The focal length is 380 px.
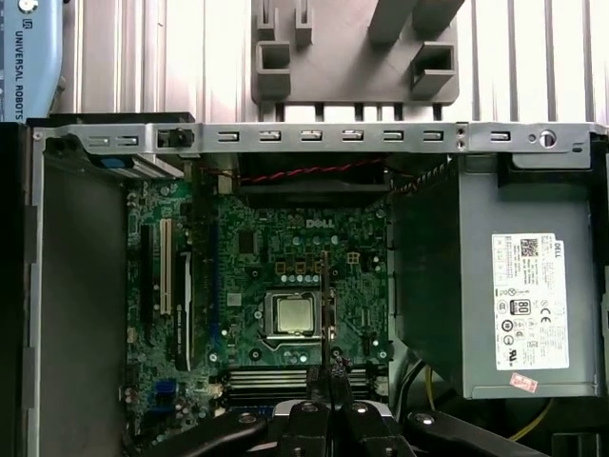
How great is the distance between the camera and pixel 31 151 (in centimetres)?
20.4

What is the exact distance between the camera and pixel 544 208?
218 mm

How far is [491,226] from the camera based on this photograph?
0.217m

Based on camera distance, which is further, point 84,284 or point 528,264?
point 84,284

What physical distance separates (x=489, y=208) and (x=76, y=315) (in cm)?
28.4

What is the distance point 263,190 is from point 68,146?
11.7cm

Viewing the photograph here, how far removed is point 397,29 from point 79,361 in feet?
1.293

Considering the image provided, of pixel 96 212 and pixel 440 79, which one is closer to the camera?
pixel 96 212

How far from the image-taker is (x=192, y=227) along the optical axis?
285mm

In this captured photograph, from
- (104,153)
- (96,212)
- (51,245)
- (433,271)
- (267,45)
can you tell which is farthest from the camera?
(267,45)

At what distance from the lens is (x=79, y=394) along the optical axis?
27.4 centimetres

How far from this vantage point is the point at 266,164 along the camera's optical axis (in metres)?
0.216

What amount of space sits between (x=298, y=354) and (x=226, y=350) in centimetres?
6.7

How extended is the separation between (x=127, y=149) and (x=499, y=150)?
20.1 cm

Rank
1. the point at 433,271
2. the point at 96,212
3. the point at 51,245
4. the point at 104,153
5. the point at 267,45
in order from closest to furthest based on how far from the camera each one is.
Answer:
the point at 104,153 → the point at 51,245 → the point at 433,271 → the point at 96,212 → the point at 267,45

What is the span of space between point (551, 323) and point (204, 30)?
38.8 centimetres

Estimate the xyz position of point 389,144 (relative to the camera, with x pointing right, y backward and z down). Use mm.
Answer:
(47, -203, -48)

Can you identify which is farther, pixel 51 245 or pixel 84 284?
pixel 84 284

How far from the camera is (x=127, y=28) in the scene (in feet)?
1.231

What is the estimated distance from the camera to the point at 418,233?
0.958 feet

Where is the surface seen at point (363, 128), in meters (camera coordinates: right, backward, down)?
(0.032, -0.202, -0.057)

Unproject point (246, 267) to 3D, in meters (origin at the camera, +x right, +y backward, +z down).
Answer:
(-0.053, -0.356, 0.031)

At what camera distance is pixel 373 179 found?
0.219 m
